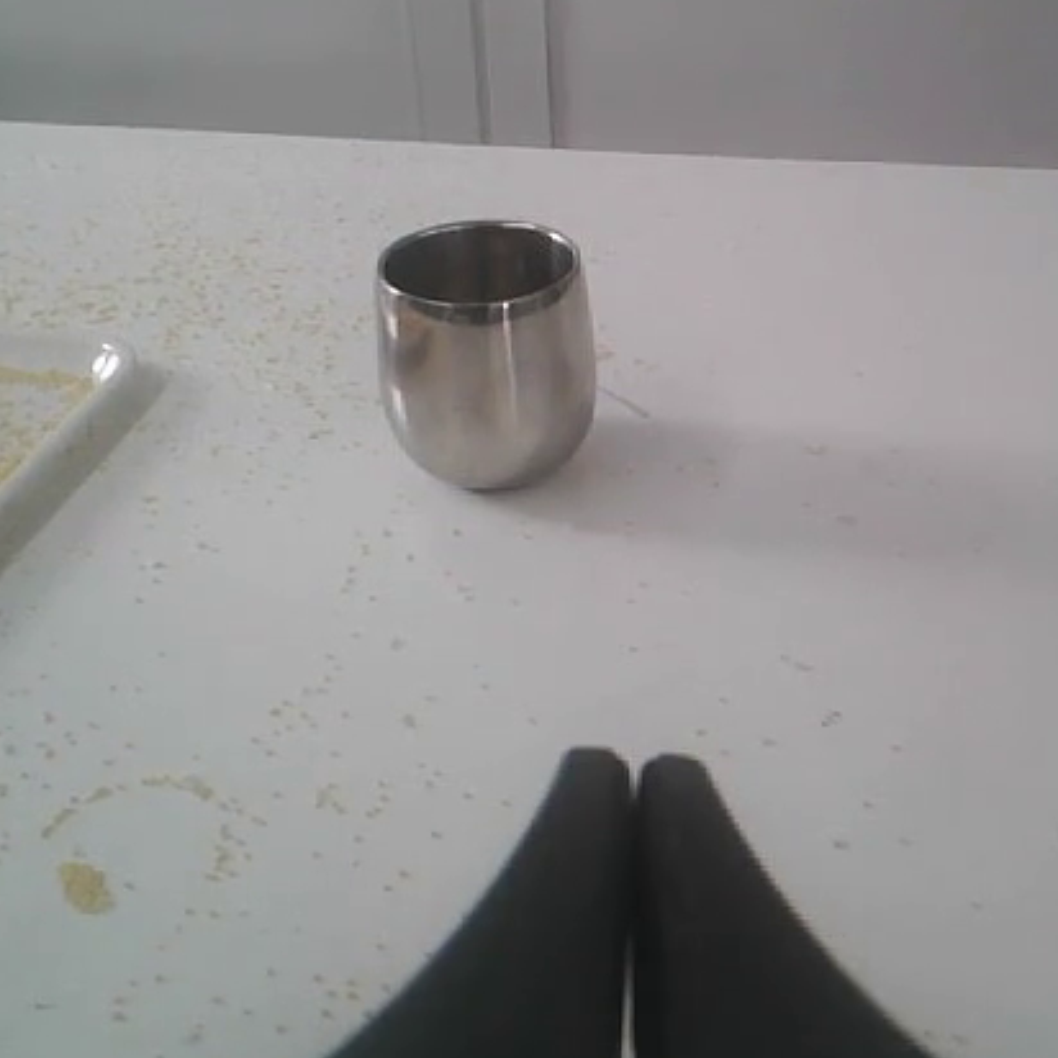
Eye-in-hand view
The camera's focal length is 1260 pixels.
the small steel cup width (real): 3.0 inches.
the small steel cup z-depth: 16.4 inches.
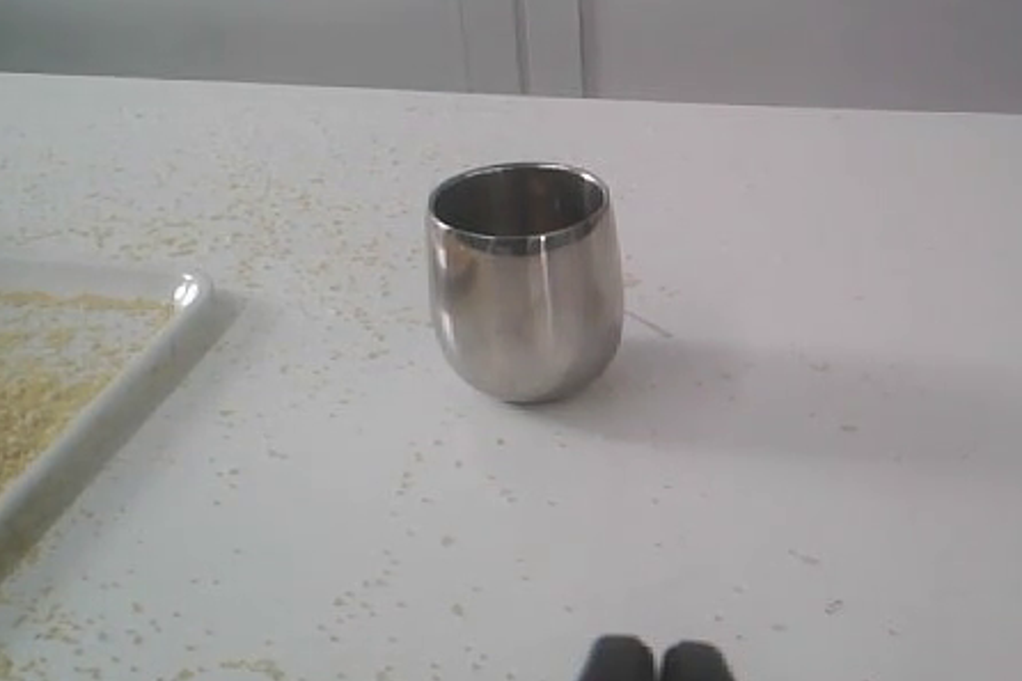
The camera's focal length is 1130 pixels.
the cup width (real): 3.0 inches.
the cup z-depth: 16.4 inches.
